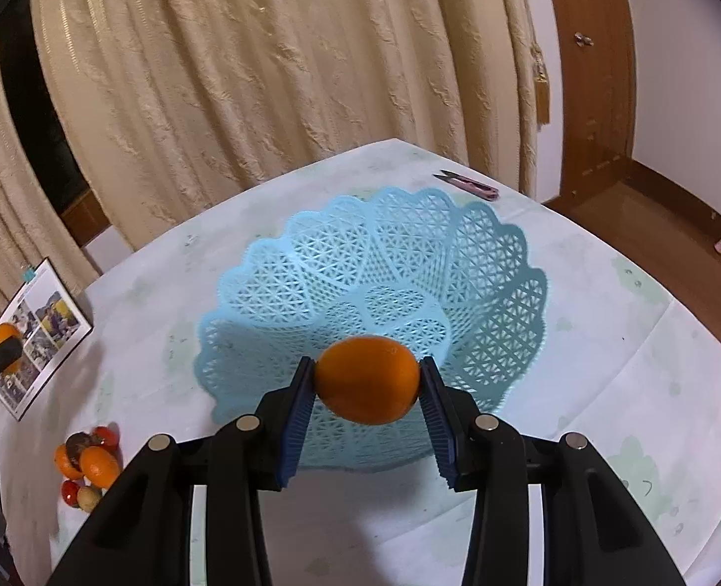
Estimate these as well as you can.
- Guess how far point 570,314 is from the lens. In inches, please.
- 7.0 inches
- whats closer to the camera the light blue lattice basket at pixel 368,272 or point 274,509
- point 274,509
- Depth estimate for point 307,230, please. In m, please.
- 0.254 metres
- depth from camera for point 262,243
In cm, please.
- 23.8 centimetres
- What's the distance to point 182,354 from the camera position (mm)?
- 252 millimetres
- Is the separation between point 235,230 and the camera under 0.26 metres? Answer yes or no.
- no
